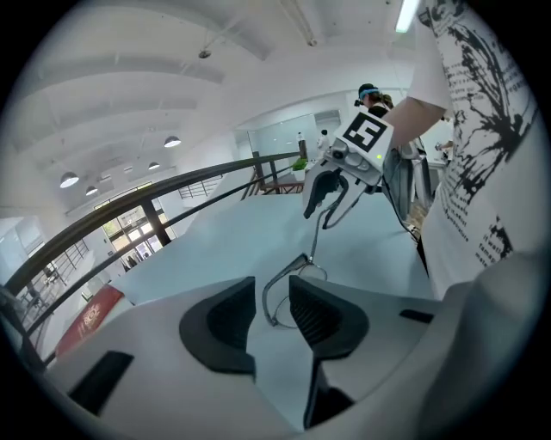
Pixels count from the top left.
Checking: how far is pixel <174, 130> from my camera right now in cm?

Around 395 centimetres.

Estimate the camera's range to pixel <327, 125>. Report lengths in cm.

Around 418 centimetres.

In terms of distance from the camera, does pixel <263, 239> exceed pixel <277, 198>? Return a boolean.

False

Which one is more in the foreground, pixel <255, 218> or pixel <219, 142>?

Pixel <255, 218>.

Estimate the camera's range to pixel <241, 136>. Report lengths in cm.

Around 456 centimetres.

